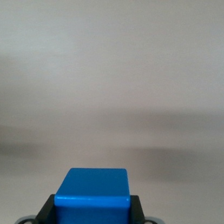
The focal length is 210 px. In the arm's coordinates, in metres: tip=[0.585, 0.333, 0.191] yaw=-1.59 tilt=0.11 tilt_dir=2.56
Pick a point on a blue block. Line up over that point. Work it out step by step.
Blue block: at (92, 211)
Where the gripper would land: (95, 206)
Offset right in the picture ≈ 0.001 m
Offset up in the picture ≈ 0.012 m (measured in the arm's xy plane; from this camera angle, the point appears below the landing spot)
Picture right, in the arm's axes = (cos(yaw), sin(yaw)) = (cos(-1.59), sin(-1.59)) = (-0.019, -1.000)
Picture up, in the arm's axes = (-sin(yaw), cos(yaw)) = (1.000, -0.019)
Move = offset right × picture right + offset up × picture up = 0.001 × (-0.019, -1.000) + 0.012 × (1.000, -0.019) = (0.012, -0.001) m
Target = tip + move = (0.585, 0.333) + (0.012, -0.001) = (0.597, 0.332) m
Length of the move = √(0.012² + (-0.001)²) = 0.012 m
Lined up before moving (within 0.02 m)? 0.012 < 0.02, so yes
